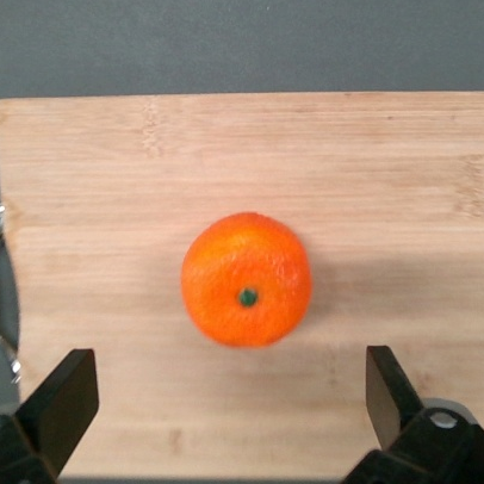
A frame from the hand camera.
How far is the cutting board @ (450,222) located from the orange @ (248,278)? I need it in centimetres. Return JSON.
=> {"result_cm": 12.6}
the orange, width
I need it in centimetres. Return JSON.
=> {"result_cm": 6.5}
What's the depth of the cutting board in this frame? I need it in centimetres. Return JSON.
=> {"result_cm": 26.6}
